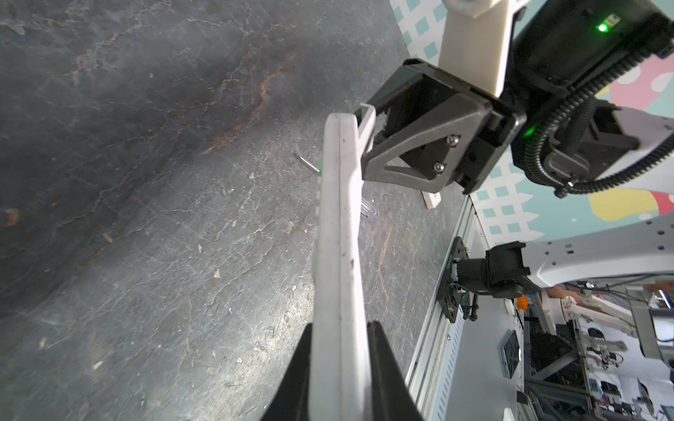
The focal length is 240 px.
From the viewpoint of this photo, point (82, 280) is 6 inches away.
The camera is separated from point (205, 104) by 8 inches.
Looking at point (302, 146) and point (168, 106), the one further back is point (302, 146).
